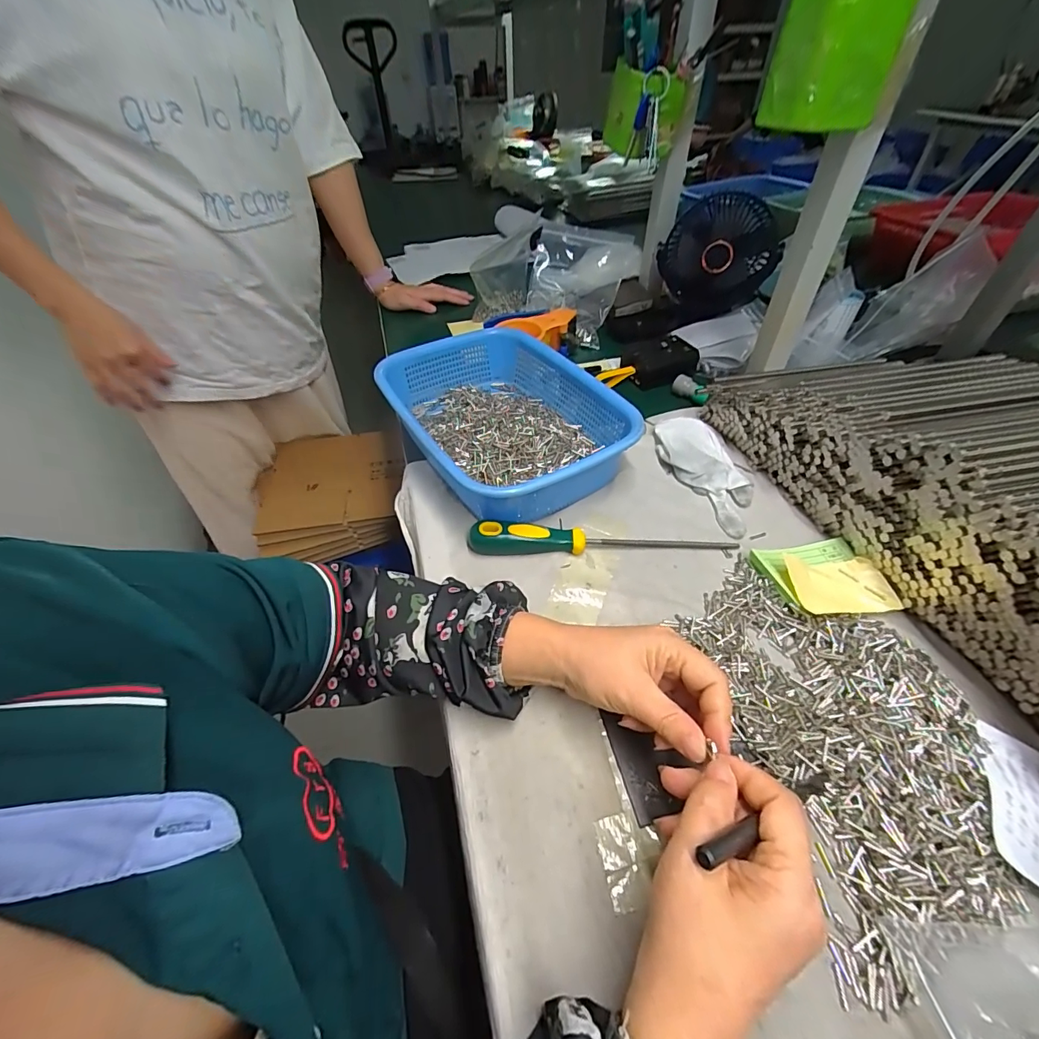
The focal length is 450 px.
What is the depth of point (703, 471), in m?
0.481
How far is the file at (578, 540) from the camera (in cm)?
42.1
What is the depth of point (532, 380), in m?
0.478
